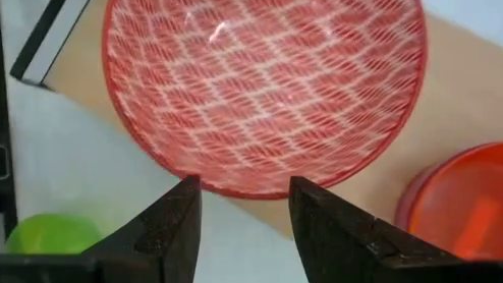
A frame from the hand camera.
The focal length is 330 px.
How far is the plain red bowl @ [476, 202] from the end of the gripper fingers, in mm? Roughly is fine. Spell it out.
one hundred ninety-nine millimetres

